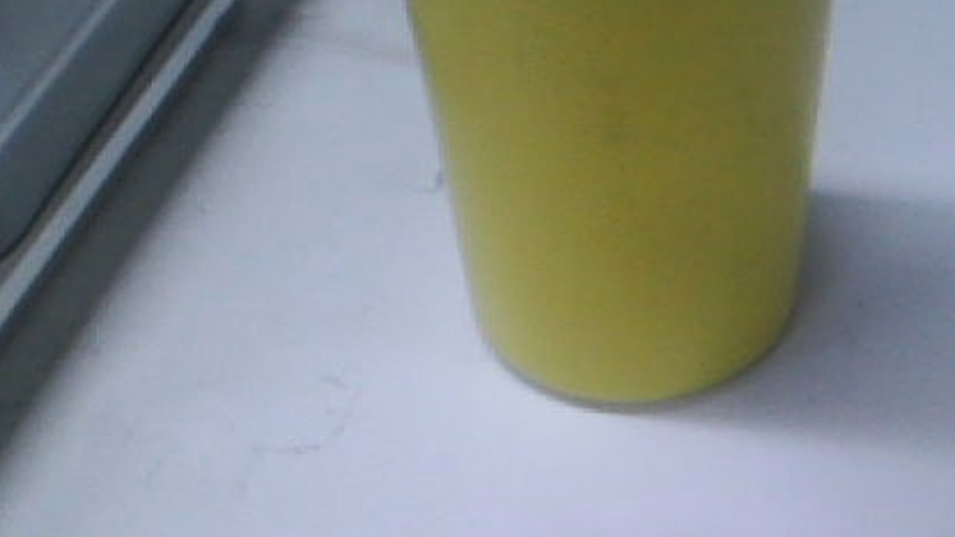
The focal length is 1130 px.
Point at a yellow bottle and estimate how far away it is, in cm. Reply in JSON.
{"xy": [620, 21], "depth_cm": 14.3}
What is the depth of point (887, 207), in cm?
23.3
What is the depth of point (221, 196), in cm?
24.1
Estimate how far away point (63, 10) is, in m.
0.221
